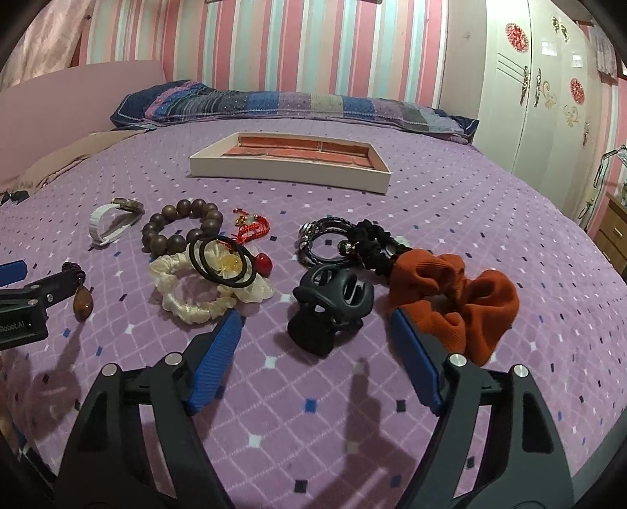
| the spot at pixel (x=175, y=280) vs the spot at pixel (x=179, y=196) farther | the spot at pixel (x=179, y=196) |
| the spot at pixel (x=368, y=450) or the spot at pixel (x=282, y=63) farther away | the spot at pixel (x=282, y=63) |
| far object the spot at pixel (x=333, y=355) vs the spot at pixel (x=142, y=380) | the spot at pixel (x=333, y=355) |
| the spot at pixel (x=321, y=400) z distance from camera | 12 cm |
